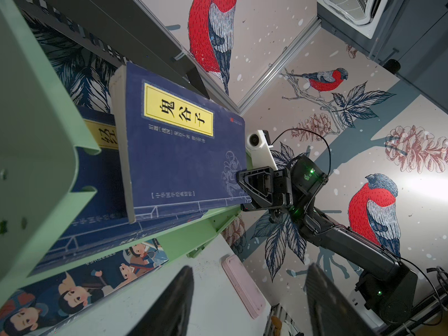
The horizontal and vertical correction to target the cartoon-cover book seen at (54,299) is 21 centimetres to the left and 12 centimetres down.
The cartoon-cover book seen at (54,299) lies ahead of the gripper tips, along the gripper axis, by 6 centimetres.
